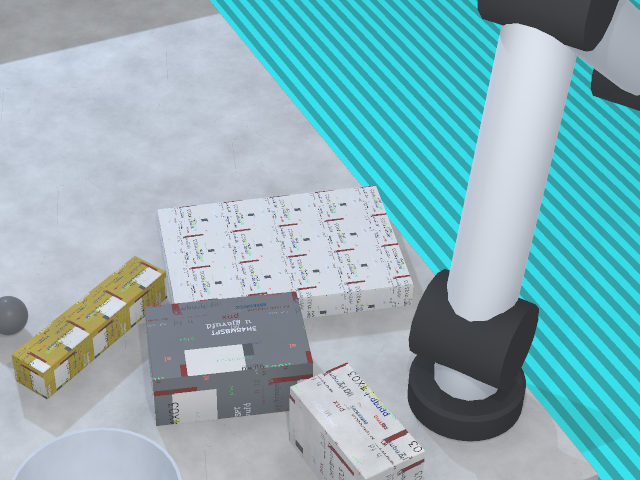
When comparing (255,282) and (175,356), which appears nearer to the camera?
(175,356)

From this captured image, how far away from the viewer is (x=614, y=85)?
1.37 metres

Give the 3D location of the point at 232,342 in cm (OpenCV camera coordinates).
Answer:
(-8.3, 9.7, 131.7)

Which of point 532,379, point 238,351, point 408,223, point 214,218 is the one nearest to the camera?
point 238,351

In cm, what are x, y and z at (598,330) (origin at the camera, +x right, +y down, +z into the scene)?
(47.2, 15.3, 235.2)

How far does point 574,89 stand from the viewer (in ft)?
9.52

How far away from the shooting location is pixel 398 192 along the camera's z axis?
2.62 m

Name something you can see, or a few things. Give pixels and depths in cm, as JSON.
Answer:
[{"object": "book", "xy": [288, 251], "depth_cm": 147.4}]

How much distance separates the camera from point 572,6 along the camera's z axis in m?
1.08

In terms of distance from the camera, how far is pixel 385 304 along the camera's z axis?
1.45 m

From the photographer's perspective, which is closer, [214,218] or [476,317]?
[476,317]

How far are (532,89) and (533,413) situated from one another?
0.36 meters

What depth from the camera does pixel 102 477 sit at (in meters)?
1.26

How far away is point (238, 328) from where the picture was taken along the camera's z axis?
1.33 m

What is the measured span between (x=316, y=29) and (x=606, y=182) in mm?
769

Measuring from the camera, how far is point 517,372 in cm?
130.4

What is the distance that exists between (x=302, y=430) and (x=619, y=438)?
3.373 ft

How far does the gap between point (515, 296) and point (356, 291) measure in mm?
226
